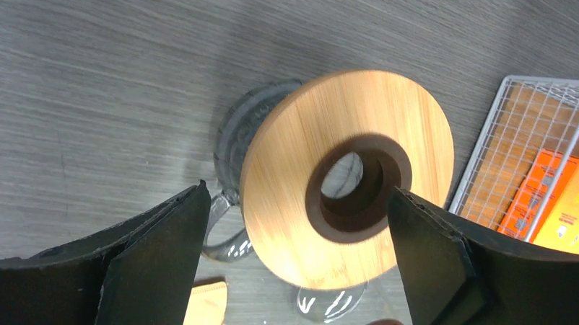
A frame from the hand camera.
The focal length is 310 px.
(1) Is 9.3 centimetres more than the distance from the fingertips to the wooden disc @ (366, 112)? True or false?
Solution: true
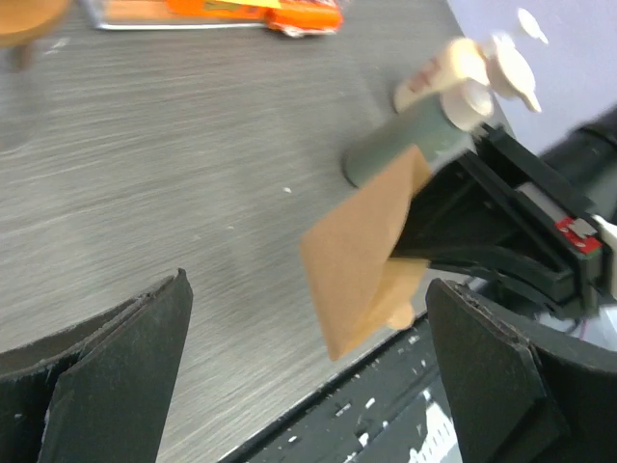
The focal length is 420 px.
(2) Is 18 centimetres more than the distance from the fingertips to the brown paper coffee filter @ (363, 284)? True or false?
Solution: true
